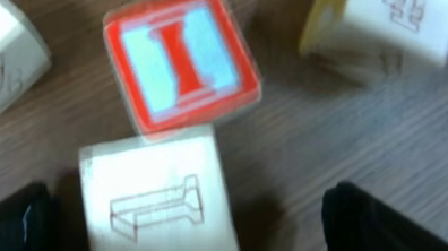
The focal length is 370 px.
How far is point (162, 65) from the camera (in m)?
0.089
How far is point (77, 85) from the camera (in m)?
0.115
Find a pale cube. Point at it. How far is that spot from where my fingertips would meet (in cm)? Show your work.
Where the fingertips would meet: at (190, 202), depth ~ 9.5 cm
Pale cube: at (162, 233), depth ~ 7.8 cm
Ahead = object depth - fingertip depth = 7.8 - 9.5 = -1.7 cm
Right of the fingertips ~ -0.6 cm
Down from the fingertips ~ 0.1 cm
Straight-line distance = sqrt(ahead**2 + right**2 + down**2) = sqrt((-1.7)**2 + (-0.6)**2 + 0.1**2) = 1.8 cm
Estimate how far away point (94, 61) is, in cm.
11.8
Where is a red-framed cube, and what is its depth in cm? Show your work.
Location: (184, 67)
Edge pixels: (118, 81), (241, 38)
Size in pixels = sqrt((241 - 118)**2 + (81 - 38)**2) = 130 px
True size ~ 3.2 cm
Distance from the camera = focal length * true size / size in pixels = 370 * 3.2 / 130 = 9.1 cm
